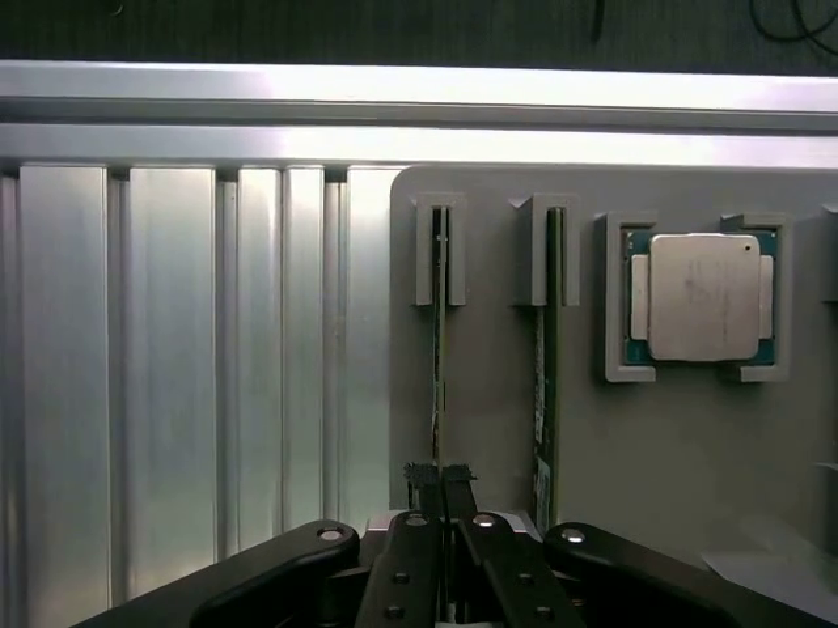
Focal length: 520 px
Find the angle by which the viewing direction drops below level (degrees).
88 deg
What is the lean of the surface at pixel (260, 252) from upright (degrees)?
90 deg
